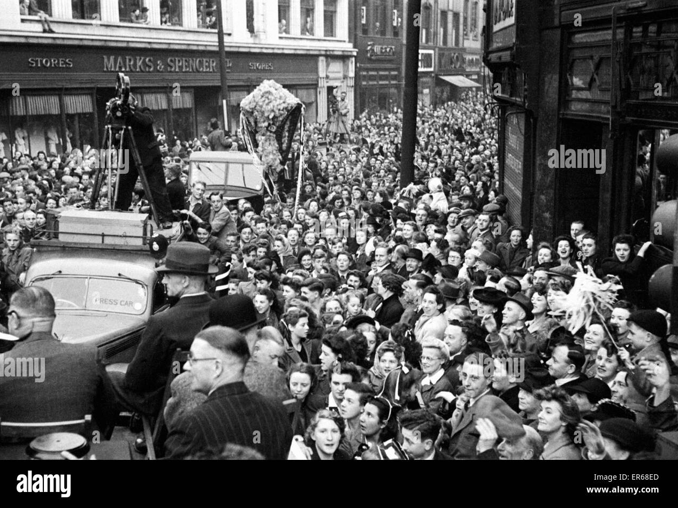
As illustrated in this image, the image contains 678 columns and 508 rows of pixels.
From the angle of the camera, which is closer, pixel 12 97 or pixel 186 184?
pixel 186 184

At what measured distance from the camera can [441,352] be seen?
6.92 meters

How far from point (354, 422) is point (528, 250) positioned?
6.30 m

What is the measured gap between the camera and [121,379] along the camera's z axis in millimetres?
6576

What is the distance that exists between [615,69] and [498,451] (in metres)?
6.46

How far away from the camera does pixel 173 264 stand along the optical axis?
640 cm

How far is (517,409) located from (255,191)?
13686 millimetres

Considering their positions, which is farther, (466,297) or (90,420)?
(466,297)

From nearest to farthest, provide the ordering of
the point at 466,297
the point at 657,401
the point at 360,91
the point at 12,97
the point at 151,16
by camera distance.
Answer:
the point at 657,401
the point at 466,297
the point at 12,97
the point at 151,16
the point at 360,91

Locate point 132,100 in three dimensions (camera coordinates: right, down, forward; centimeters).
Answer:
(-249, -185, 1101)

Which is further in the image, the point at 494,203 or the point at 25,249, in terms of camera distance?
the point at 494,203

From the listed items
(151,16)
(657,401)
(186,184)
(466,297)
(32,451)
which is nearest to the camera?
(32,451)

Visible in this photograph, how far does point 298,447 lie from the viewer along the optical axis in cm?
525

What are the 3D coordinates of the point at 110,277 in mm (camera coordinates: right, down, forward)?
(-2233, 233, 8942)

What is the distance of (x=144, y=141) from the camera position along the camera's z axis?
1098 centimetres

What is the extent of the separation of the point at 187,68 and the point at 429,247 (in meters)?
21.3

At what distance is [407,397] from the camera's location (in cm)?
672

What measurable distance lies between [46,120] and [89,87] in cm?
228

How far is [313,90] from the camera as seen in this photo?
1683 inches

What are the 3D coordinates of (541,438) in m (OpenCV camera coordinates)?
(1.26, 1.14, 5.69)

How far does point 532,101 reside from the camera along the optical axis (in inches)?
547

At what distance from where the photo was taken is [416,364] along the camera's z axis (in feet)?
23.9

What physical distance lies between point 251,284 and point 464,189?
8681mm
